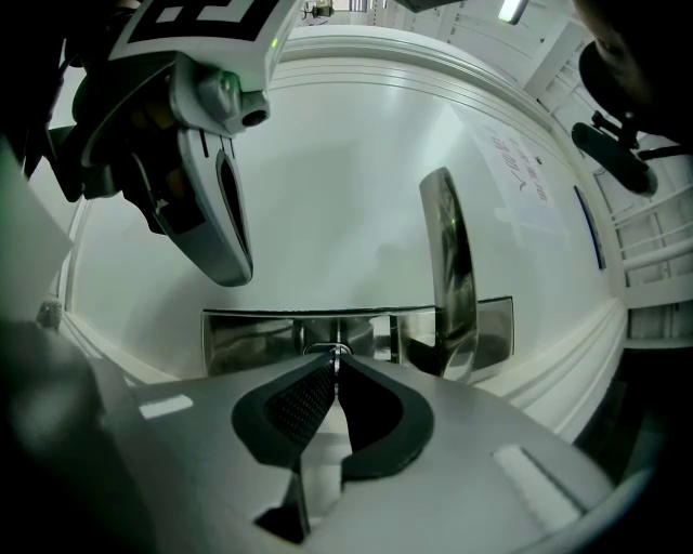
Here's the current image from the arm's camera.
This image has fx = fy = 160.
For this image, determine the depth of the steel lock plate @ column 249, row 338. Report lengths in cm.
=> 13 cm.
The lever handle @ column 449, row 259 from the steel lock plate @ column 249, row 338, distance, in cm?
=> 16 cm.
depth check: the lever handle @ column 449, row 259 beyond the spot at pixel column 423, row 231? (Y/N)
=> N.
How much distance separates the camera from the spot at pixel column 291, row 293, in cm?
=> 14 cm.
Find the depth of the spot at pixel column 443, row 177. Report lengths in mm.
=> 83 mm.
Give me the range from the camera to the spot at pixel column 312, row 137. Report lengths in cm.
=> 18 cm.
